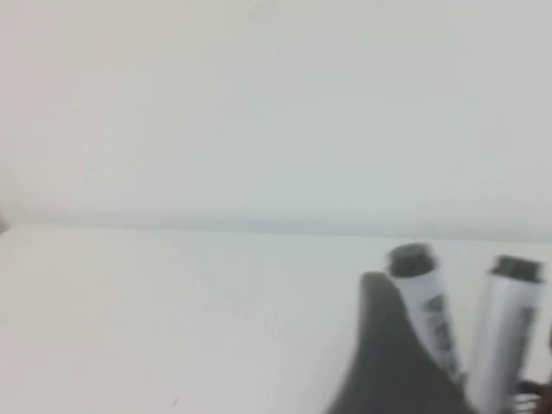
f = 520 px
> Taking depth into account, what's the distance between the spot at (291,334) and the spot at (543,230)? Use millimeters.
about 215 mm
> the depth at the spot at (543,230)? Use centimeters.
about 41 cm
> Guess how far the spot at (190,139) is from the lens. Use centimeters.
about 51 cm
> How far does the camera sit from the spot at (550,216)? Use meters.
about 0.40 m
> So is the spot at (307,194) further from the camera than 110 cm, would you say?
no
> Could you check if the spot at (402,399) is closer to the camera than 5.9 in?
yes
